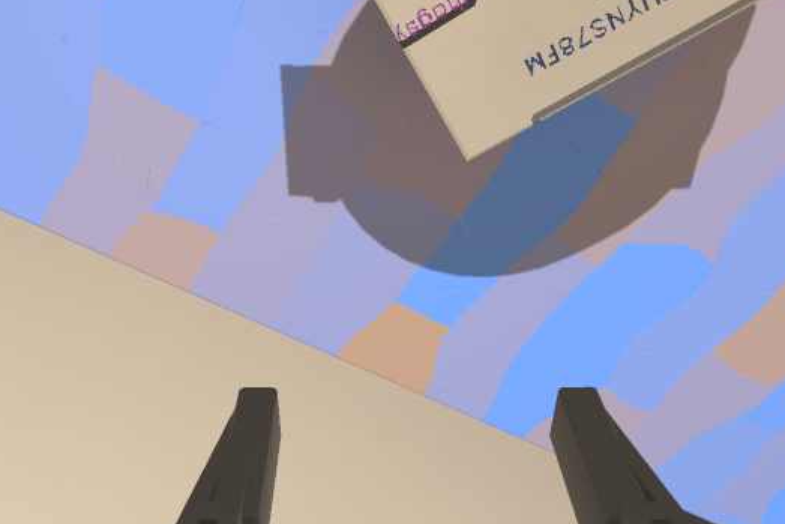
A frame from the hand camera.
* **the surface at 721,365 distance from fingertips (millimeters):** 151
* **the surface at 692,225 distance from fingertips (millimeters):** 121
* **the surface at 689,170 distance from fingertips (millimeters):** 117
